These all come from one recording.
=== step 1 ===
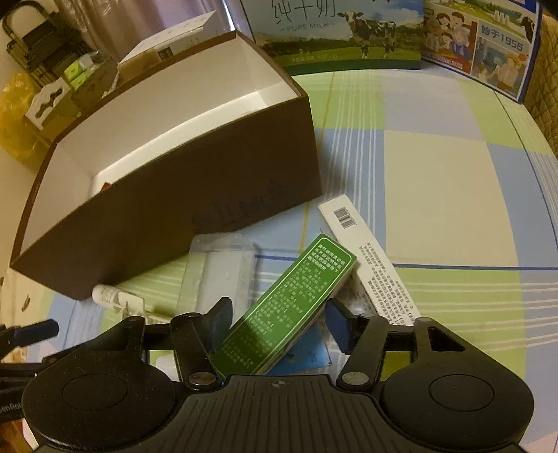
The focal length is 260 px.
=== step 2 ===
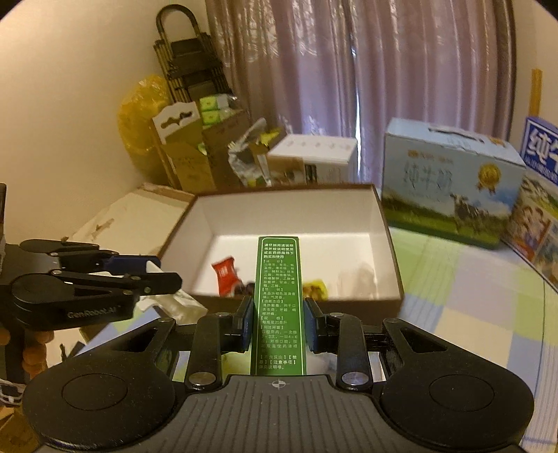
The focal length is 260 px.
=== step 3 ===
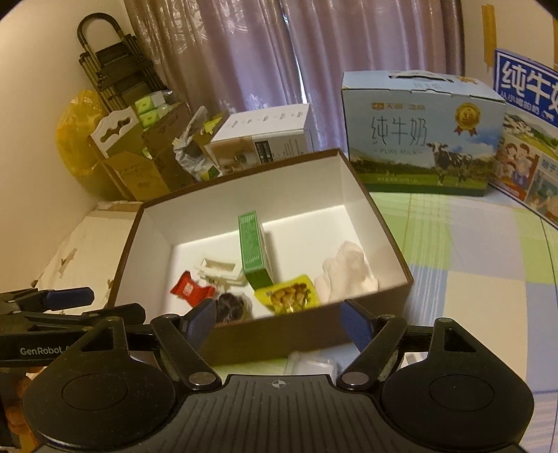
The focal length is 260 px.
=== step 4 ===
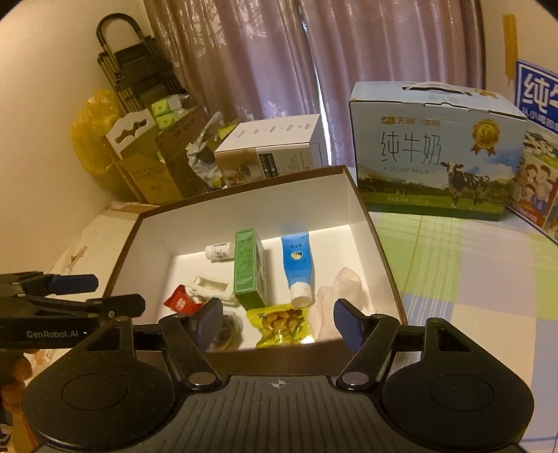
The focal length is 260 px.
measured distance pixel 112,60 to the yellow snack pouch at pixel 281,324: 1807 millimeters
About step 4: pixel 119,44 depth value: 1103 millimeters
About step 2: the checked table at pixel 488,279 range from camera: 368 millimeters
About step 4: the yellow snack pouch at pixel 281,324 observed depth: 312 millimeters
